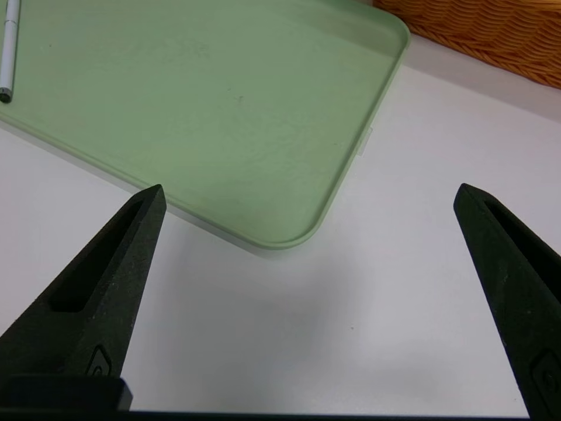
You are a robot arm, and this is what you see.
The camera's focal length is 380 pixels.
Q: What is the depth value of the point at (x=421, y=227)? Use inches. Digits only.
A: 11.0
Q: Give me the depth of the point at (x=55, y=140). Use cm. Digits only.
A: 29.3
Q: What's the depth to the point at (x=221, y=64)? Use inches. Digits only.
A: 13.3
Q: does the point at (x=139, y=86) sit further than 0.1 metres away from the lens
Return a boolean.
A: true
